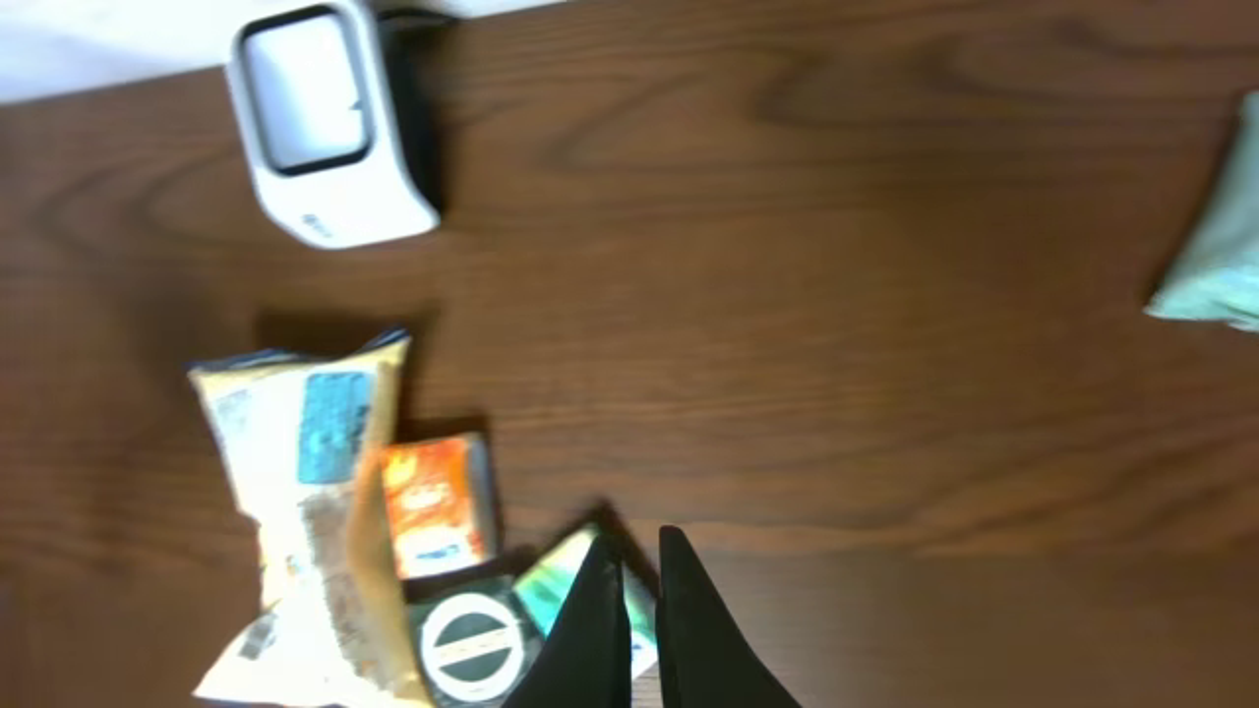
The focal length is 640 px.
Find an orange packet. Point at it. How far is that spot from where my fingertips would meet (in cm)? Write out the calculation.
Where the fingertips would meet: at (622, 586), depth ≈ 9.5 cm
Orange packet: at (435, 472), depth ≈ 35.3 cm
Ahead = object depth - fingertip depth = 35.3 - 9.5 = 25.8 cm
Right of the fingertips ≈ -10.4 cm
Down from the fingertips ≈ 3.2 cm
Straight-line distance = √(ahead² + right² + down²) = √(25.8² + (-10.4)² + 3.2²) = 28.0 cm
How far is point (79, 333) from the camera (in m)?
0.452
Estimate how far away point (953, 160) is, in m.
0.353
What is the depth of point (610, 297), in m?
0.380
